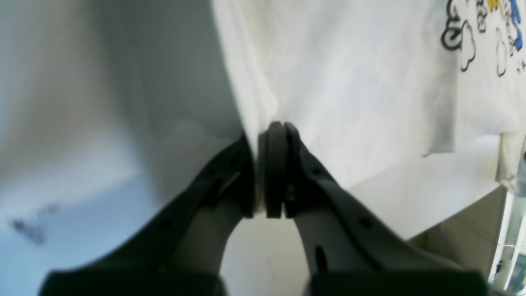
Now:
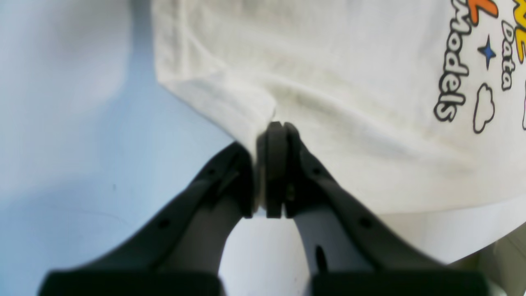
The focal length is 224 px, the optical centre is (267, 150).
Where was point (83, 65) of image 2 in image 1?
out of view
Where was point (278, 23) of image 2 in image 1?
out of view
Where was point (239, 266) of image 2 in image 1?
hidden
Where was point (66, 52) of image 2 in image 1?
out of view
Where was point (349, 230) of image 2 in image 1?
on the gripper
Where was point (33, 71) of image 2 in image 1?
out of view
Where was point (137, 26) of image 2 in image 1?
out of view
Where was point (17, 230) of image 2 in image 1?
out of view
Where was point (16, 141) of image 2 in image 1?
out of view
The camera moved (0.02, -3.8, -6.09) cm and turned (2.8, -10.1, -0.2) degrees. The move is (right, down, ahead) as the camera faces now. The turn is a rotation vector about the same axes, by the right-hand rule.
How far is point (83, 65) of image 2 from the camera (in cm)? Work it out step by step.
Match in image 1: out of view, so can't triangulate
Depth by eye: about 11.9 cm
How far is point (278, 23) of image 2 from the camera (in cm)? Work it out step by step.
Match in image 1: out of view, so can't triangulate
Depth by eye: about 13.2 cm
